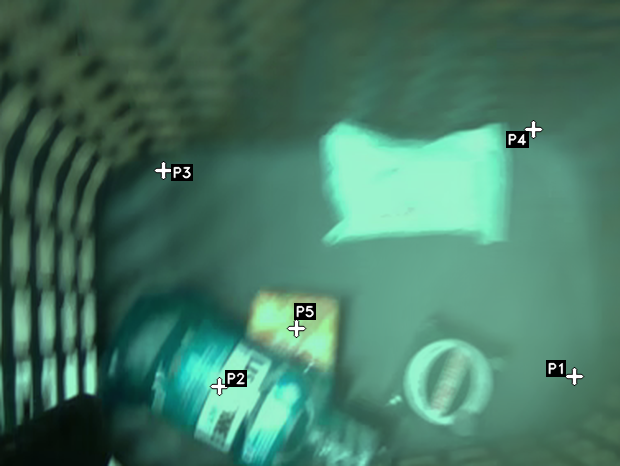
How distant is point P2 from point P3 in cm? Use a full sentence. The straight-line distance between point P3 and point P2 is 15.6 centimeters.
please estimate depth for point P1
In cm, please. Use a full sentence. Relative to the camera, point P1 sits at a depth of 37.1 centimeters.
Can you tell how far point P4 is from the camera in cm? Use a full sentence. The camera sees point P4 at a depth of 39.1 centimeters.
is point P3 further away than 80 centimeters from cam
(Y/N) N
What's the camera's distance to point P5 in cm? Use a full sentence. In this image, the depth of point P5 is roughly 35.1 centimeters.
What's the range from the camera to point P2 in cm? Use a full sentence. Relative to the camera, point P2 sits at a depth of 32.8 centimeters.
